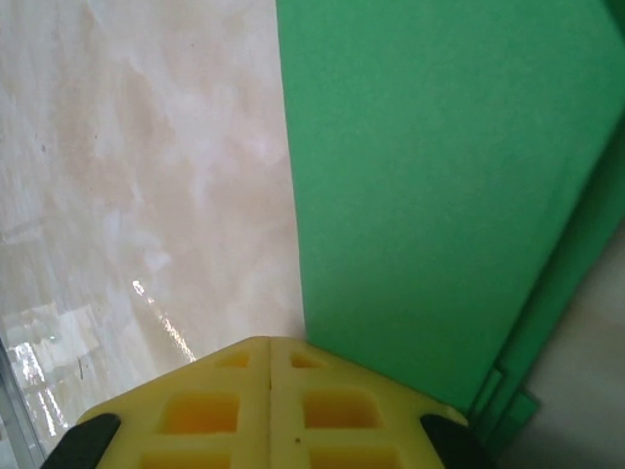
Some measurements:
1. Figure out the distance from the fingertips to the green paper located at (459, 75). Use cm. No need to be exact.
6 cm
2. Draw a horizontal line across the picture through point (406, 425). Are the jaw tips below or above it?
above
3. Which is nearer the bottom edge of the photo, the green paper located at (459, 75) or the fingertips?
the fingertips
